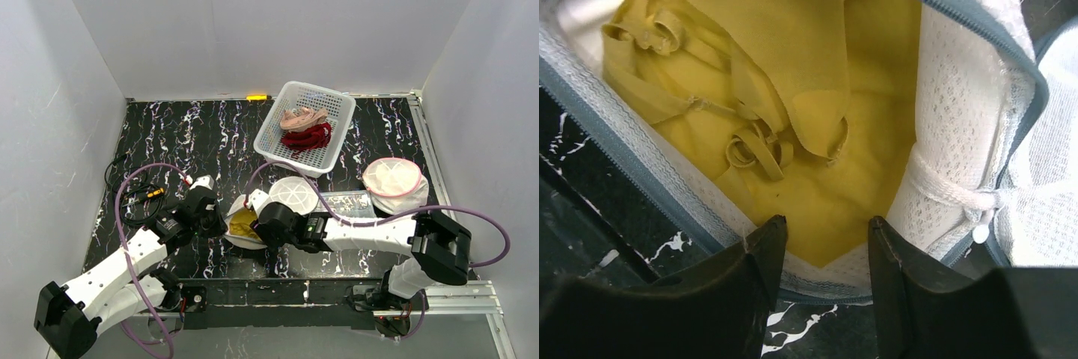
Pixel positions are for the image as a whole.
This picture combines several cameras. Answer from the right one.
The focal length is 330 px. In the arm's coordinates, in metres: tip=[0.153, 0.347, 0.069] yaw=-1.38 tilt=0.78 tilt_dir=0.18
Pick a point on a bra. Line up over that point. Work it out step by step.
Bra: pixel (823, 173)
Spot straight below the gripper: (825, 221)
Gap right in the image ~ 0.000 m
Gap up in the image ~ 0.022 m
Image right, in the arm's axes = (cos(yaw), sin(yaw)) = (cos(-1.38), sin(-1.38)) = (0.190, -0.982)
Image up, in the arm's axes = (-sin(yaw), cos(yaw)) = (0.982, 0.190)
Move = gap right * image right + gap up * image up = 0.000 * (0.190, -0.982) + 0.022 * (0.982, 0.190) = (0.022, 0.004) m
New position = tip + move = (0.153, 0.347) + (0.022, 0.004) = (0.175, 0.351) m
Distance to move = sqrt(0.022**2 + 0.004**2) = 0.022 m
Already lined up (within 0.02 m)? 0.022 >= 0.02, so no
